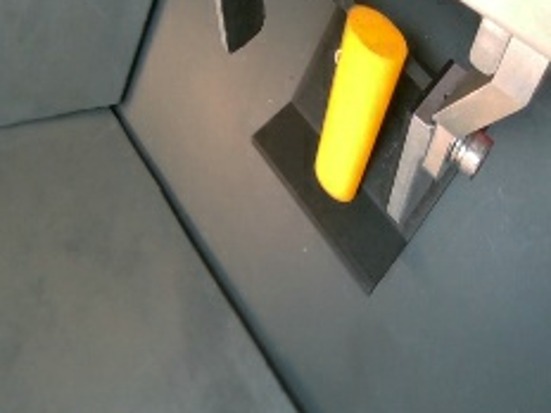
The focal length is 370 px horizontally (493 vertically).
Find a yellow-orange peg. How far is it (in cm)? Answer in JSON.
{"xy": [371, 51], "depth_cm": 17.9}
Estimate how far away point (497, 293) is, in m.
0.234
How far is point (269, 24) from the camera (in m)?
0.303
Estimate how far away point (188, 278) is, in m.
0.347
